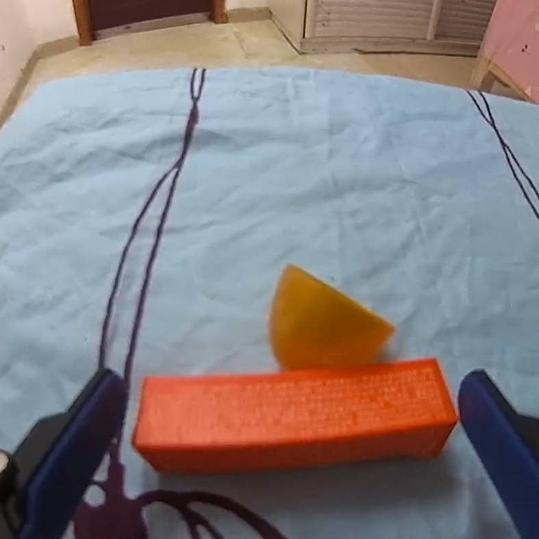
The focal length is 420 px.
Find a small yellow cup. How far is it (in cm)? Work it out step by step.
Pixel: (319, 328)
Endpoints: (268, 313), (387, 343)
Size in the image = sqrt((387 - 268)^2 + (343 - 313)^2) = 123 px
True size ≈ 3.8 cm
Depth = focal length * true size / size in the image = 420 * 3.8 / 123 = 13.0 cm
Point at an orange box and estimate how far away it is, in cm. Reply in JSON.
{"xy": [295, 421], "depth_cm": 10.6}
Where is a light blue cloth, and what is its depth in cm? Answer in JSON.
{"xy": [353, 188], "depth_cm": 20.6}
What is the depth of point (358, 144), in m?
0.229
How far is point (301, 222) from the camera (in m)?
0.189
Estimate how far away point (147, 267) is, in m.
0.167
